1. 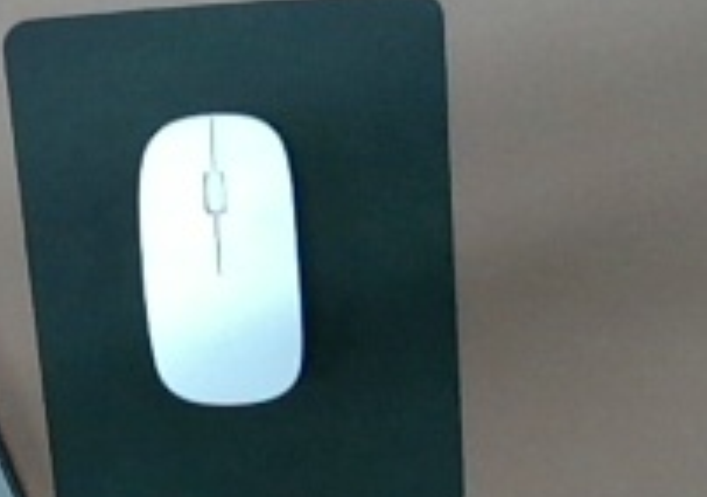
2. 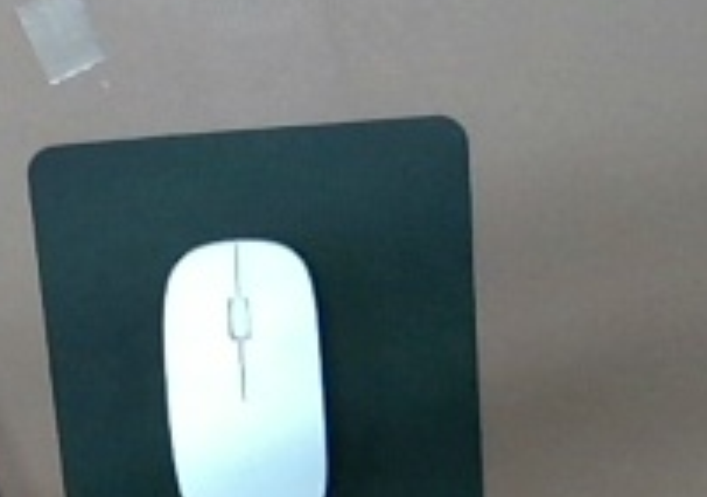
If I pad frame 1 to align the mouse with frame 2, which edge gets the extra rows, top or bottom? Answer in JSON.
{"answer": "top"}
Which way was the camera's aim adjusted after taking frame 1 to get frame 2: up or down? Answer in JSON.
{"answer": "up"}
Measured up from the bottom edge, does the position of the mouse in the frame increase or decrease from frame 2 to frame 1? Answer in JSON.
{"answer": "increase"}
